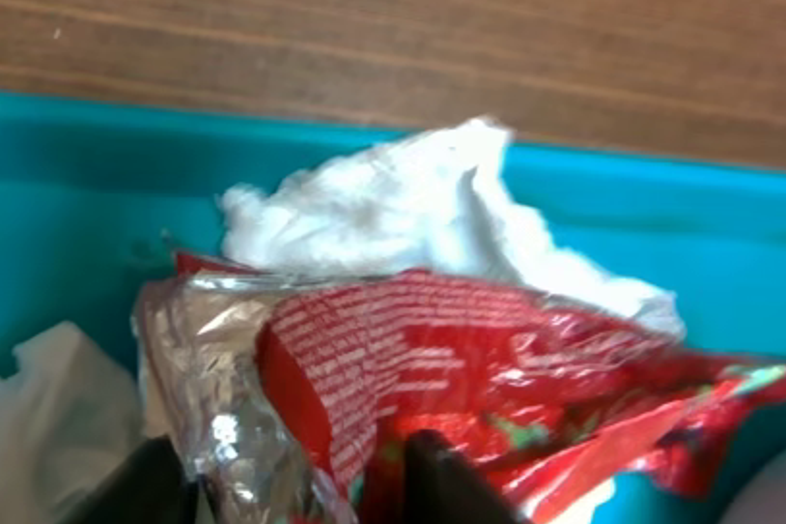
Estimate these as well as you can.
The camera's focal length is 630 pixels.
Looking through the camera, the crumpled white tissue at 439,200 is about 5 in away.
